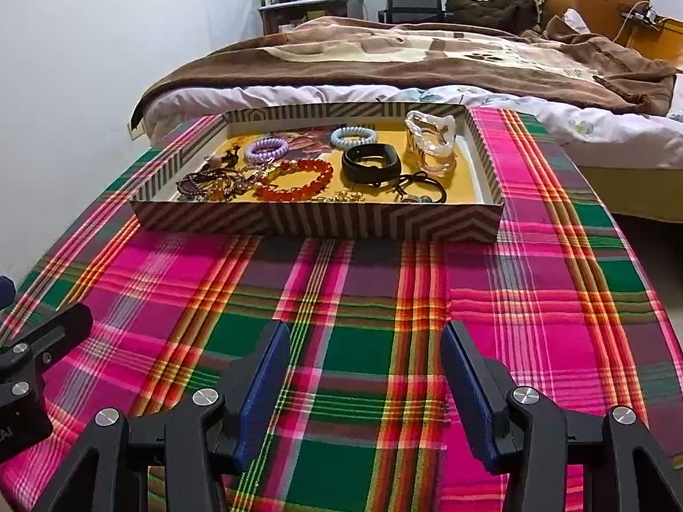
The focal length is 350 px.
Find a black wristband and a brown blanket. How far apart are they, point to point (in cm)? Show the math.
Black wristband: at (357, 173), depth ≈ 31.5 cm
Brown blanket: at (334, 63), depth ≈ 94.0 cm
Offset in the image plane ≈ 47.1 cm
Depth offset = 94.0 - 31.5 = 62.5 cm
Straight-line distance = √(offset in the image plane² + depth offset²) = √(47.1² + 62.5²) = 78.3 cm
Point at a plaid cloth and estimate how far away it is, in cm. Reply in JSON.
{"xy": [353, 501], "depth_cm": 12.6}
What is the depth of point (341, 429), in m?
0.156
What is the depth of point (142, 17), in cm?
122.7
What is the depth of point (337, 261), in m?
0.250
